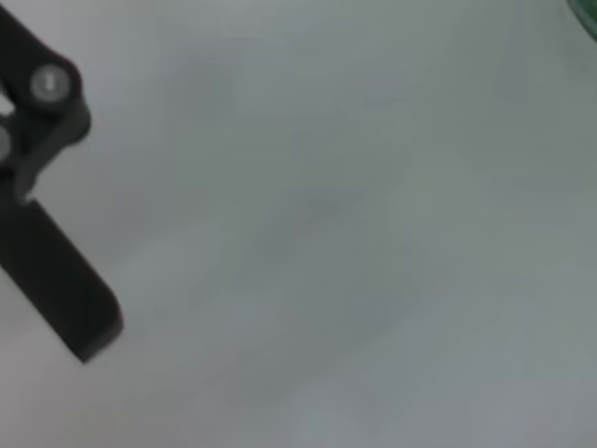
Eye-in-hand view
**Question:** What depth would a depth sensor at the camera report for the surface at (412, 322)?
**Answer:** 0.218 m

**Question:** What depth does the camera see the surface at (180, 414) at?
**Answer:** 0.225 m

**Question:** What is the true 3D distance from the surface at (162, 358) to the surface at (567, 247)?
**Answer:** 0.085 m

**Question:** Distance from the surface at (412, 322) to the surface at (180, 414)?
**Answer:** 0.050 m

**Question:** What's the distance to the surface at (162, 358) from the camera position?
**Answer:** 0.229 m

